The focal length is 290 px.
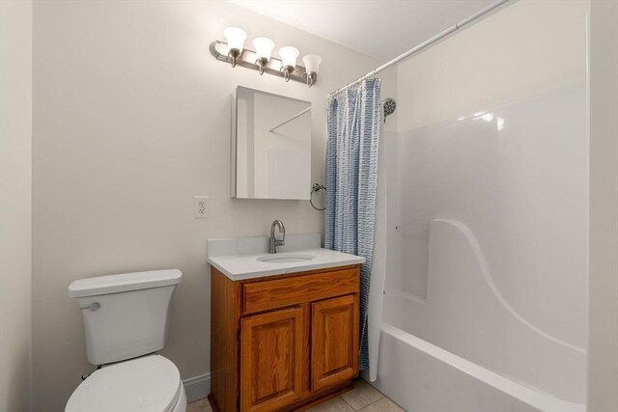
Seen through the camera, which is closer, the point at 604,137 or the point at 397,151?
the point at 604,137

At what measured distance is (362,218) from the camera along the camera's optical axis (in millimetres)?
1809

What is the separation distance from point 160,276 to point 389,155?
208 cm

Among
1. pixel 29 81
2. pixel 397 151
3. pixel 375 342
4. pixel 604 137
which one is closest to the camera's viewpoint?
pixel 604 137

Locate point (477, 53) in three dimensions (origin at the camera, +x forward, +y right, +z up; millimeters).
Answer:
(2195, 1275, 1154)

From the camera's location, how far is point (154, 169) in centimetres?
162

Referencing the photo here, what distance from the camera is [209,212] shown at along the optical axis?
1783mm

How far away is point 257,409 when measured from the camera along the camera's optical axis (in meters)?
1.41

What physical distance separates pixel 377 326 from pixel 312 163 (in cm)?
121

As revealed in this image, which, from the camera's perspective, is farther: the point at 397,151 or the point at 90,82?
the point at 397,151

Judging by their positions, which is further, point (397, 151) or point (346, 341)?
point (397, 151)

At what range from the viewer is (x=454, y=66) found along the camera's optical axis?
7.75 ft

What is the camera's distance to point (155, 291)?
4.69 feet

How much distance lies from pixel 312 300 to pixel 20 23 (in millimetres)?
1802

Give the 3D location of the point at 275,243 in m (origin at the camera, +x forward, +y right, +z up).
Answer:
(1.95, -0.22, -0.25)

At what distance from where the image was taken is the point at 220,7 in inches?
71.4

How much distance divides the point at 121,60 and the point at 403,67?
90.5 inches

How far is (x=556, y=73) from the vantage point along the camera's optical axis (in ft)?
5.74

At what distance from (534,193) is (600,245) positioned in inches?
60.1

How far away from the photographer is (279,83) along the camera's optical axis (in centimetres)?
204

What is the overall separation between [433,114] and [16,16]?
2.63 metres

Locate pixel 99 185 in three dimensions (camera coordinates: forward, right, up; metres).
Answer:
(1.49, -1.08, 0.10)

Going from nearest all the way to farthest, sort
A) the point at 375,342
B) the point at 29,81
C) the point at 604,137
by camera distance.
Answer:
the point at 604,137
the point at 29,81
the point at 375,342
